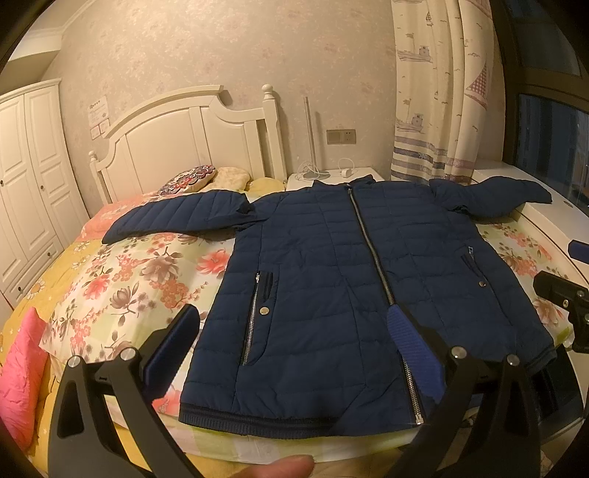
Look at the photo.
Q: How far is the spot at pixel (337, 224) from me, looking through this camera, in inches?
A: Approx. 17.2 in
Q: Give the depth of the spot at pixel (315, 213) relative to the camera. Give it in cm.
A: Approx. 48.9 cm
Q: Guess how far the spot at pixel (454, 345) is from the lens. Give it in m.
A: Approx. 0.177 m
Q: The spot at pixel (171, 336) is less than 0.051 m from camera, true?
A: No
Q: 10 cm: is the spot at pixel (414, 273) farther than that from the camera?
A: Yes
